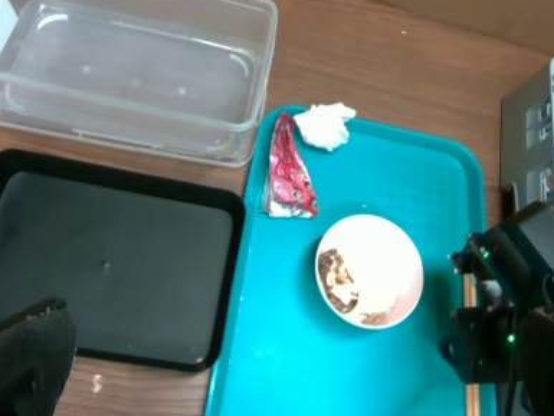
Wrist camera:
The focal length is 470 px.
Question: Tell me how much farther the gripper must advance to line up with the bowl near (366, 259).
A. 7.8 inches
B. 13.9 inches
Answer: B

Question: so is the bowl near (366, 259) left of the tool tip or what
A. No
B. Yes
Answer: A

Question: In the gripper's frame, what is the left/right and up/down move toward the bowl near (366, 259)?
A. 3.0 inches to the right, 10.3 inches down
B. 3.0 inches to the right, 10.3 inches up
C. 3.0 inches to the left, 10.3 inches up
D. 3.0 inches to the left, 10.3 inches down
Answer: A

